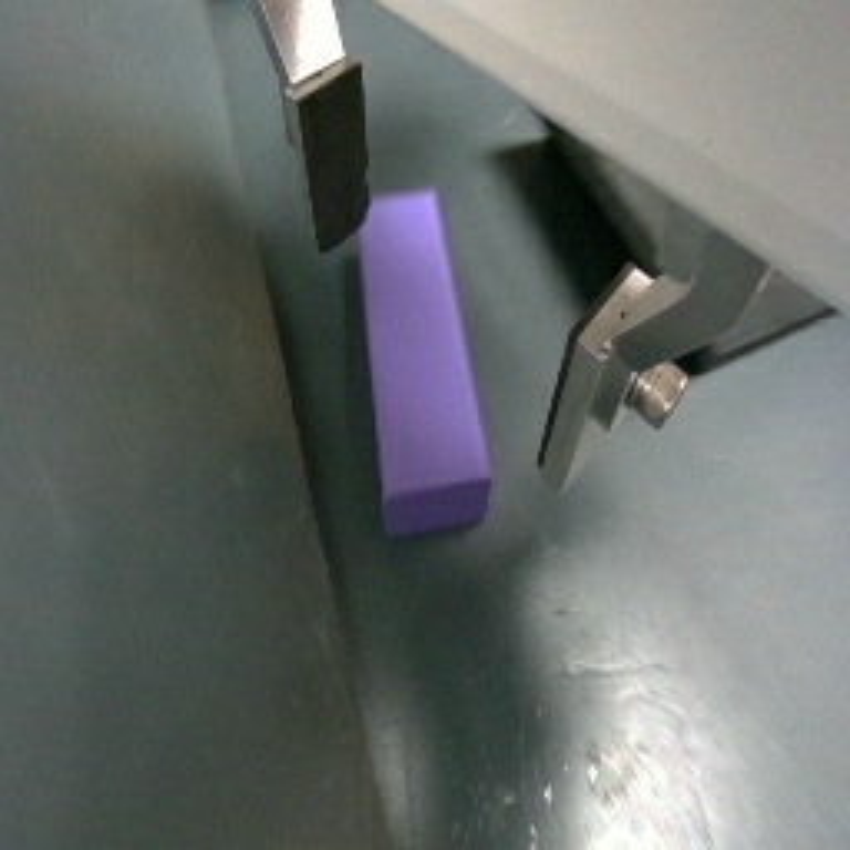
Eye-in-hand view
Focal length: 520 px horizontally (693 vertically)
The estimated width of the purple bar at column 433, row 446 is 3.0 centimeters.
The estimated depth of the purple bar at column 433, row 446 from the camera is 15.5 centimeters.
